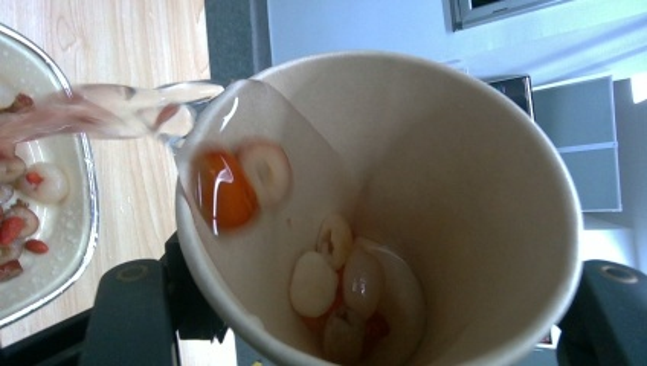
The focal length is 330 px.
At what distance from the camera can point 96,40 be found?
12.86 inches

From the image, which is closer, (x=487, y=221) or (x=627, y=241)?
(x=487, y=221)

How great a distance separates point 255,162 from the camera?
0.091m

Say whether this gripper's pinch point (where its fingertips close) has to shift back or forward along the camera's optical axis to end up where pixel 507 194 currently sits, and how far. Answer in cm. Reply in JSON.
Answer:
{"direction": "back", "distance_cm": 2.4}

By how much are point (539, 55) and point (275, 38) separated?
1177 millimetres

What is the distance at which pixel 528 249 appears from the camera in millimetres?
79

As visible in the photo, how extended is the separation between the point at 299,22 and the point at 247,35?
0.856 feet

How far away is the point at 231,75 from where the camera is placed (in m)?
1.454

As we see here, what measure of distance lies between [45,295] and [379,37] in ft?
4.862

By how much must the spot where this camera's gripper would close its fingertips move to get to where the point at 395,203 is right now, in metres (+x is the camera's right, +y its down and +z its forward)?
(0.020, 0.002, 0.021)

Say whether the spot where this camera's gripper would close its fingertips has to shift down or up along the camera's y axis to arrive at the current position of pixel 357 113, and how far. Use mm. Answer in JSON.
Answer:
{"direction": "up", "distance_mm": 30}

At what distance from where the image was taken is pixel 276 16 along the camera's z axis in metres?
1.623

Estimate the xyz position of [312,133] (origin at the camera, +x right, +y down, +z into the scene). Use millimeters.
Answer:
(-3, -16, 109)

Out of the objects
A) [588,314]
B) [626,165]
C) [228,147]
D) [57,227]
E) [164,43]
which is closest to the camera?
[588,314]

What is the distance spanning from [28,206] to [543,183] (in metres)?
0.232

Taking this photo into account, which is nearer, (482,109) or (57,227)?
(482,109)

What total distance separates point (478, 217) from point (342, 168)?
5.0cm

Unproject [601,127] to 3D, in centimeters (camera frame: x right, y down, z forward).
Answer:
(147.4, -29.3, 173.7)

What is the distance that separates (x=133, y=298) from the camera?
0.208 feet

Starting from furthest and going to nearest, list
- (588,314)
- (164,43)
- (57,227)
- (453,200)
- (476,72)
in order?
(476,72)
(164,43)
(57,227)
(453,200)
(588,314)

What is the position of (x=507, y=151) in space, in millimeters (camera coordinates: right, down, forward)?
(49, -8, 88)

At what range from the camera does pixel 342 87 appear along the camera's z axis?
101 mm

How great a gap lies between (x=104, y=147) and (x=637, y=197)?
238.6cm

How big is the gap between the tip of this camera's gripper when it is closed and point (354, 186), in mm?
22

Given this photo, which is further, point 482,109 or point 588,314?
point 482,109

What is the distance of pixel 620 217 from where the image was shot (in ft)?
5.930

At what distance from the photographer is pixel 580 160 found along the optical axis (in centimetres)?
180.6
